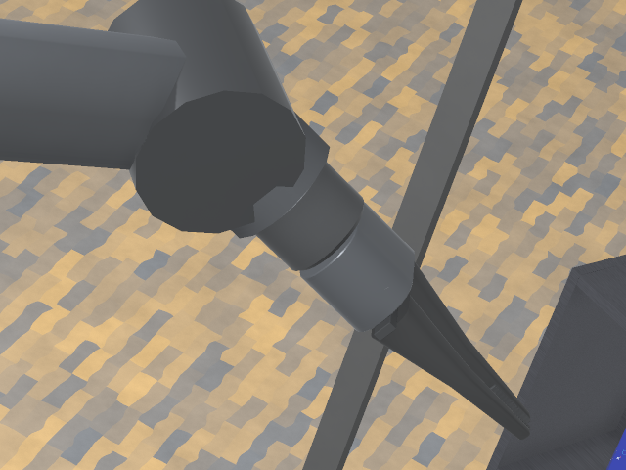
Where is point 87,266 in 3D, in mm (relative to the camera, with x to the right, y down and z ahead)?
(-322, 45, 3495)

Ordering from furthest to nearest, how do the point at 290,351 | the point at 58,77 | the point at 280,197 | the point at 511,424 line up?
the point at 290,351
the point at 511,424
the point at 280,197
the point at 58,77

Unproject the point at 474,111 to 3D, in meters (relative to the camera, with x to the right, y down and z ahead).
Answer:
(0.156, -0.119, 2.352)

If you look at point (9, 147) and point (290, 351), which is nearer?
point (9, 147)

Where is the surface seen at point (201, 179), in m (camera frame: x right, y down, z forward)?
(-0.063, -0.031, 1.379)

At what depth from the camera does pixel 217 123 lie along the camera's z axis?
135.7 cm

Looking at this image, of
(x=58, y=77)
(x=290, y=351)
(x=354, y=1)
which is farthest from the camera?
(x=354, y=1)

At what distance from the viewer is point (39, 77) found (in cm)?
129.7

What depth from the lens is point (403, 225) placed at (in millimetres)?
2434

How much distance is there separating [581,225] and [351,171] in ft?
1.276

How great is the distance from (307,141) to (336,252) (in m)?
0.067

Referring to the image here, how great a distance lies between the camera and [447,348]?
1.462m

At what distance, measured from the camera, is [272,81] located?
1380 millimetres

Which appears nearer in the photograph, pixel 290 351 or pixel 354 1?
pixel 290 351

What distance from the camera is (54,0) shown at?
13.346 feet

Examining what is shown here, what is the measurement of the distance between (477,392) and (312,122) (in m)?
2.531

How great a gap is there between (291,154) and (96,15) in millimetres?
2724

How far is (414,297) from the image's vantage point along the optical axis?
147.4 centimetres

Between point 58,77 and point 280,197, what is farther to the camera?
point 280,197

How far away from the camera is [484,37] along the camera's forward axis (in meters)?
2.306

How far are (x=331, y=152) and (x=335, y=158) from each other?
1.6 cm

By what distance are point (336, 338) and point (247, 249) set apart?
0.218 metres

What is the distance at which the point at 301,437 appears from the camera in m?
3.320
